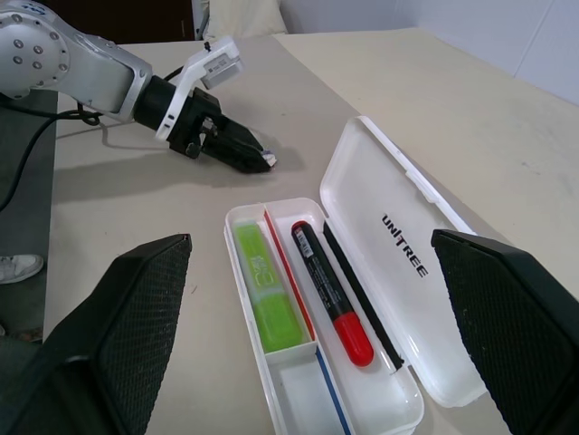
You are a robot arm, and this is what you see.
Straight-line distance, the spot at pixel [464, 311] to the spot at pixel [487, 372]? In m, please. Tell me briefly.
Answer: Estimated: 0.015 m.
How far away does the spot at pixel [464, 311] sit from the point where this was shot? In m, please. Tell me briefly.
Answer: 0.086 m, roughly.
Depth-wise, which is further back, the spot at pixel [195, 406] or the spot at pixel [105, 143]? Tell me briefly.
Answer: I'd go with the spot at pixel [105, 143].
what is distance between the spot at pixel [345, 107] and the spot at pixel [105, 143]
In m, please. Tell me briefly.
Answer: My estimate is 0.322 m.
